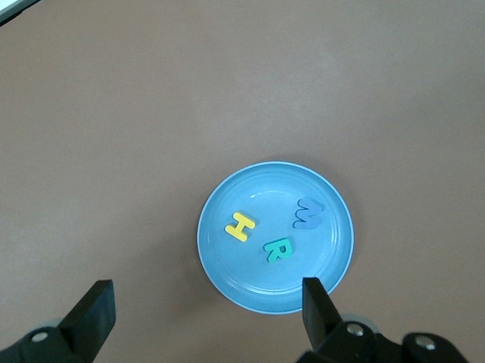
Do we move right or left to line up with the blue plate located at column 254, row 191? right
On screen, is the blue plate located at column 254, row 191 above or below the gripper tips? above
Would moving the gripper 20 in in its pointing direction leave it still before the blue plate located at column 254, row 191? no
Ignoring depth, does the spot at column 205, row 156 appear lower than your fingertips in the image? no
